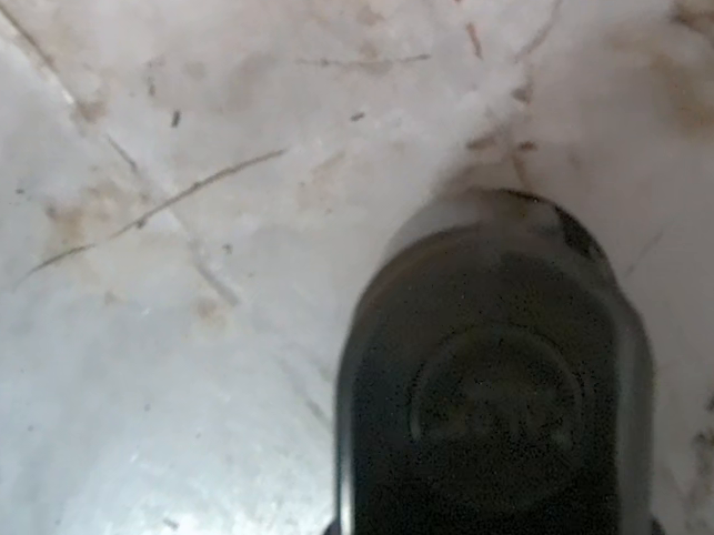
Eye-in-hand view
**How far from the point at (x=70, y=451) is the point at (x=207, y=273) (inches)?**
Measured point to point, the point at (x=207, y=273) and the point at (x=70, y=451) are 1.3 in apart.

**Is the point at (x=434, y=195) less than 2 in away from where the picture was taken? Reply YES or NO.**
NO

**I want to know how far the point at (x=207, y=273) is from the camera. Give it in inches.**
The range from the camera to the point at (x=207, y=273) is 4.3 in.

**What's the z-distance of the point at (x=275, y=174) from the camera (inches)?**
The range from the camera to the point at (x=275, y=174) is 4.0 in.

